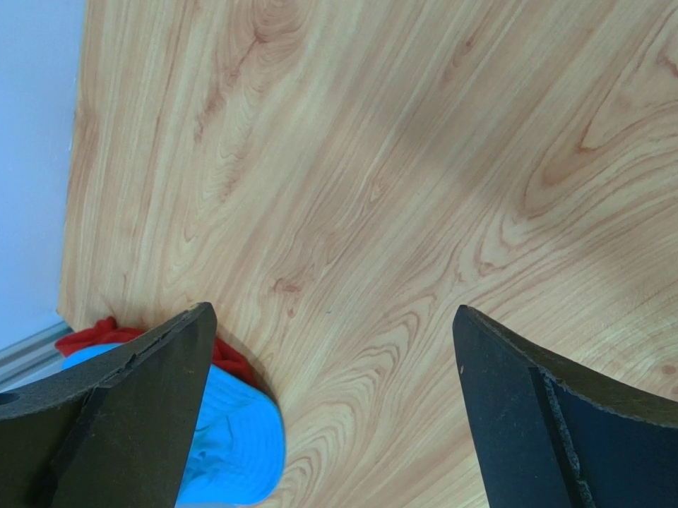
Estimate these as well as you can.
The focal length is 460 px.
camera to the surface at (645,269) distance pls
I need it in inches. Roughly is fine. Answer: 8
Give me the depth of the tabletop located at (409,159). I need it in inches. Roughly is fine. Answer: 9
Which is farther from the spot the photo was taken from, the surface at (626,432) or the surface at (217,75)? Answer: surface at (217,75)
the camera and the surface at (138,151) less than 28 inches apart? (yes/no) Answer: yes
Depth-wise, the surface at (273,210) or the surface at (180,393): which comes first? Answer: surface at (180,393)
Does the surface at (353,371) sit beyond the 20 inches mark from the camera? (yes/no) Answer: no
